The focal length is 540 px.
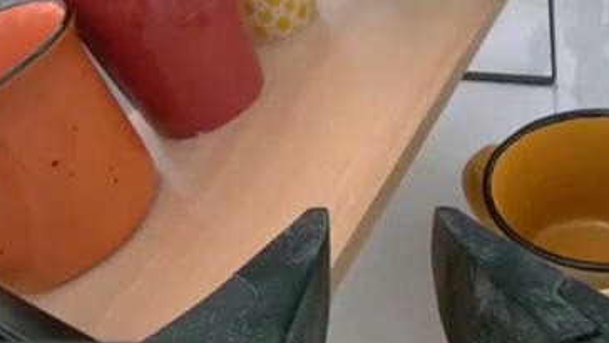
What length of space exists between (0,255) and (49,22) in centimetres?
10.5

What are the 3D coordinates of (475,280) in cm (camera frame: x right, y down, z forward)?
(2.7, 1.7, 8.4)

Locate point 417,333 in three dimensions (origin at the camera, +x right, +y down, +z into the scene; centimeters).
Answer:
(7.3, 10.4, 34.9)

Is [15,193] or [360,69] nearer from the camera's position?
[15,193]

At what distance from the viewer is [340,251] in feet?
0.726

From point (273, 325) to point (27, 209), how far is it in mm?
195

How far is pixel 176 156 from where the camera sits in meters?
0.308

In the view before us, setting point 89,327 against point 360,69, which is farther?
point 360,69

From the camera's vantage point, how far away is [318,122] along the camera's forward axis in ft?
0.952

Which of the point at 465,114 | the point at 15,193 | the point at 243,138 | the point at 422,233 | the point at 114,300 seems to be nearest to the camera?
the point at 15,193

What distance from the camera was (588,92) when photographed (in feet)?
1.496

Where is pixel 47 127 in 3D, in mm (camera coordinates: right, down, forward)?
(-101, -17, 219)

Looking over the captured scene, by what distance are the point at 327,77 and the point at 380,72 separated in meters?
0.033

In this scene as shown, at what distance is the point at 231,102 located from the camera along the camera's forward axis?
311 millimetres

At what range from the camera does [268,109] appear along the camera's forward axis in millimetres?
315

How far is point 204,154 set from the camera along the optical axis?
0.301 meters

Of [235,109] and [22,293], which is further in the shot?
[235,109]

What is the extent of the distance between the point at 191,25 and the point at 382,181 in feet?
0.411

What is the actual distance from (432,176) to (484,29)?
0.157 meters

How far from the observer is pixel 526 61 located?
0.516 m

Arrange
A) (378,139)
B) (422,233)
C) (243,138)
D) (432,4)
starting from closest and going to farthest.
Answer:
(378,139) < (243,138) < (432,4) < (422,233)

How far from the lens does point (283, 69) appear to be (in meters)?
0.343

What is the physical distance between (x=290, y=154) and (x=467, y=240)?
19.3 cm
